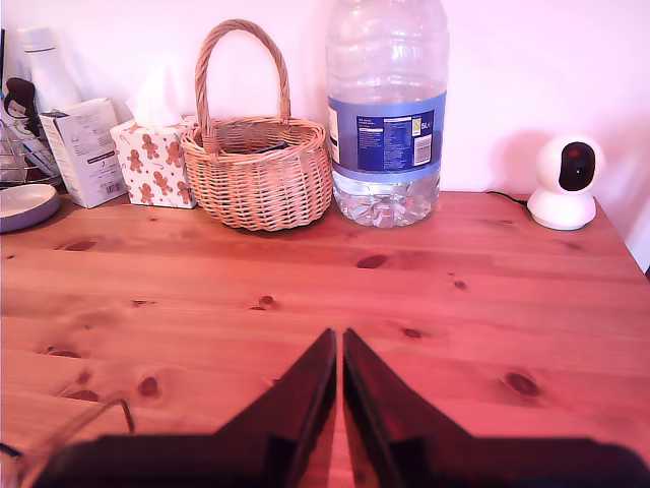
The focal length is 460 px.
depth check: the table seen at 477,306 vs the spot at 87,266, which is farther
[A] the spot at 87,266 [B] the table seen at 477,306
A
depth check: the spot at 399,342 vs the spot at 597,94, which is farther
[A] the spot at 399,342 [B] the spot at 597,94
B
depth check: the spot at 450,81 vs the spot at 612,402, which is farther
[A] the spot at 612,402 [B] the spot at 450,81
B
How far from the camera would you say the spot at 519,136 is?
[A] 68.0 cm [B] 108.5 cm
A
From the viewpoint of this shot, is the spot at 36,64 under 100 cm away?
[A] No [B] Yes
B
